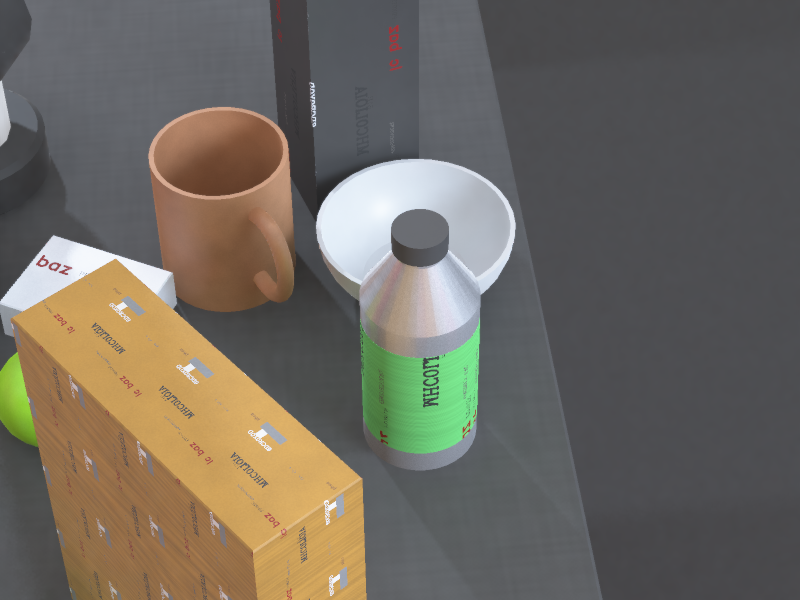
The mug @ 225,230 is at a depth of one thousand one hundred twenty-three millimetres.
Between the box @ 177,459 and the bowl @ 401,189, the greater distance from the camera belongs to the bowl.
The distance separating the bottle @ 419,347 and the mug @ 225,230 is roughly one hundred seventy-one millimetres.
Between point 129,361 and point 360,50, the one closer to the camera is point 129,361.
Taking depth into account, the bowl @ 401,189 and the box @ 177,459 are four hundred thirty millimetres apart.
